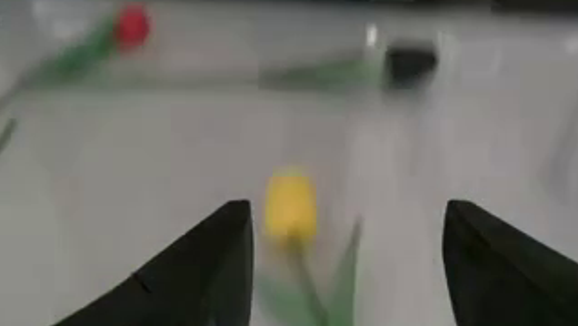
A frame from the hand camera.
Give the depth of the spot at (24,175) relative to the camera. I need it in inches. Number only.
16.7
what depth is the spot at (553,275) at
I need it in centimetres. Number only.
7.5
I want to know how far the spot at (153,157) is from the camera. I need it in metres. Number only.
0.444
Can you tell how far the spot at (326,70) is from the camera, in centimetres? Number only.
53.6
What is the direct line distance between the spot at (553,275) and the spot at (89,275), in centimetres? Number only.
33.3
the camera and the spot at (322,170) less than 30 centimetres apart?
no
